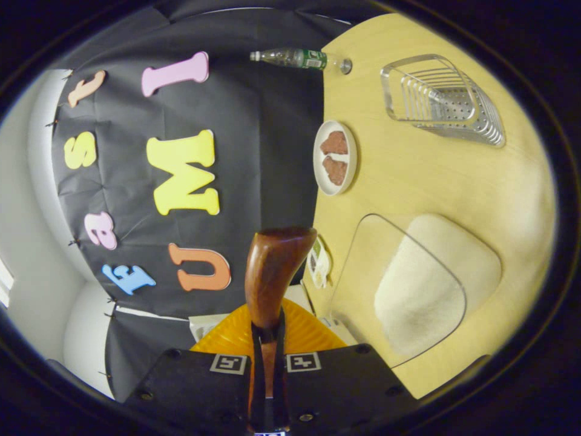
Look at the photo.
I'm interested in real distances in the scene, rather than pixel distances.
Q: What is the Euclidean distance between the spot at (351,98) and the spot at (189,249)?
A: Around 872 mm.
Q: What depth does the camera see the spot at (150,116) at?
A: It's about 500 mm away.
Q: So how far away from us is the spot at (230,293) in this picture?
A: I'd estimate 878 mm.
